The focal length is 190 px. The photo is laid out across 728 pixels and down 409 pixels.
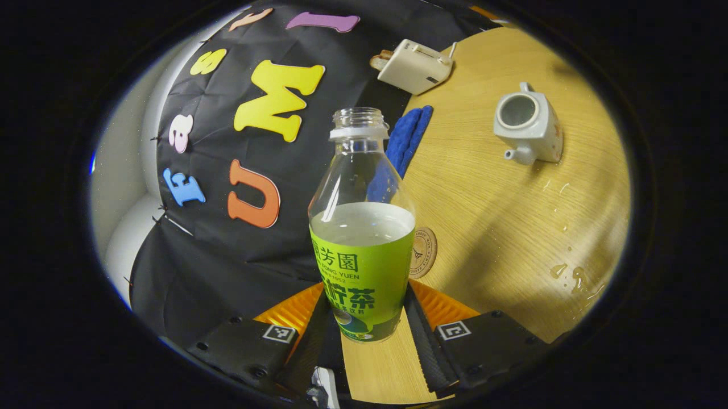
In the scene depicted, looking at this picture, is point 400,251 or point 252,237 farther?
point 252,237

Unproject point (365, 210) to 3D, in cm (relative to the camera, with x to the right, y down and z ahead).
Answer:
(0.1, 0.1, 8.6)

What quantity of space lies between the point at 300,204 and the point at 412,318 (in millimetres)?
593

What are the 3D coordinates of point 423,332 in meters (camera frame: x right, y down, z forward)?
(0.032, 0.076, 0.072)

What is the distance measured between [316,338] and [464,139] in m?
0.315

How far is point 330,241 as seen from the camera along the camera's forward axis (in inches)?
3.41

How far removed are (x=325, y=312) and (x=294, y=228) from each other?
59.2 centimetres

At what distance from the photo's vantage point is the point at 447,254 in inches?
7.76

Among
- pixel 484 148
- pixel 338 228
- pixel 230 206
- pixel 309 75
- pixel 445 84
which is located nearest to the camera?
pixel 338 228

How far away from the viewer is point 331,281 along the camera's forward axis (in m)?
0.099

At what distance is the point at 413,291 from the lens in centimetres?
11.7

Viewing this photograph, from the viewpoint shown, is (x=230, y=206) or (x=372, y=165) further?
(x=230, y=206)

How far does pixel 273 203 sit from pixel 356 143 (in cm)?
60.9

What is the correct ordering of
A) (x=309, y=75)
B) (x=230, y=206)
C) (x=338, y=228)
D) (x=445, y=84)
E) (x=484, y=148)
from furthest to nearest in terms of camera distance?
(x=230, y=206) → (x=309, y=75) → (x=445, y=84) → (x=484, y=148) → (x=338, y=228)

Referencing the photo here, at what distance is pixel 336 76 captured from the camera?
0.411 meters

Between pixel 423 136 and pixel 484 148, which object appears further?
pixel 423 136

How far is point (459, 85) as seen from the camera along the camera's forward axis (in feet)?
0.864

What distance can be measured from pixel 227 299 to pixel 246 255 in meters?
0.314

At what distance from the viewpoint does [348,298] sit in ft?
0.323

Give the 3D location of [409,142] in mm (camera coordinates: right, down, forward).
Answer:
(108, -178, 391)

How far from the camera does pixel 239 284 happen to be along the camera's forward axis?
0.635m

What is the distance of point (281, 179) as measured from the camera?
57.5 cm

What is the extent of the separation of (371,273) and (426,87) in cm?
48.9
